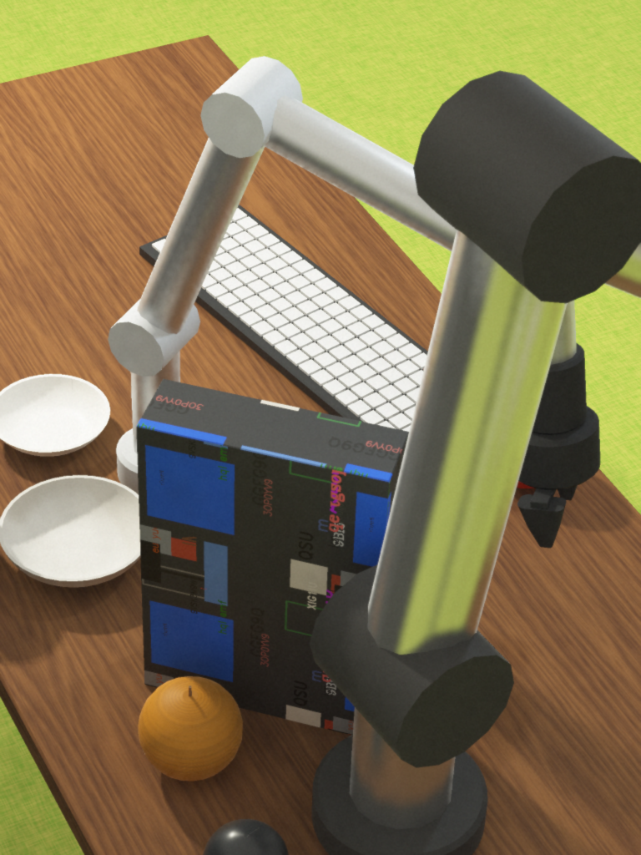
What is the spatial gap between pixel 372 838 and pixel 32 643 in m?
0.36

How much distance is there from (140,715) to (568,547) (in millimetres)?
449

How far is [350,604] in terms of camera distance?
156.7 centimetres

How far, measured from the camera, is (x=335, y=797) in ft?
5.47

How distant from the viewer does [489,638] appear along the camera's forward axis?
1.85m

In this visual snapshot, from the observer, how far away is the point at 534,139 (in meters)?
1.30

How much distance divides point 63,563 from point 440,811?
1.434ft

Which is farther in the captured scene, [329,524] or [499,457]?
[329,524]

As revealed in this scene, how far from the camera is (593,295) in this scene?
3607mm

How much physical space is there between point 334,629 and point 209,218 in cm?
37.7

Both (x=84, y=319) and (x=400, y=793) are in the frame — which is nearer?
(x=400, y=793)

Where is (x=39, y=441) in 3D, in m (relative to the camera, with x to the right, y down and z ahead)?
(-0.262, 0.013, 2.019)

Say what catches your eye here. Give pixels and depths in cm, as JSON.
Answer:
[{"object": "box", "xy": [254, 541], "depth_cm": 165.2}]

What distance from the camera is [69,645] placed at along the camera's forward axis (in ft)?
6.00

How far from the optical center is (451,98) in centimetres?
134.8

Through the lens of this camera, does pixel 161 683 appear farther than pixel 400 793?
Yes

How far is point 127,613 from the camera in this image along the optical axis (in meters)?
1.86

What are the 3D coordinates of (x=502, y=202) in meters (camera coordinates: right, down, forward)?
(0.109, -0.135, 1.302)
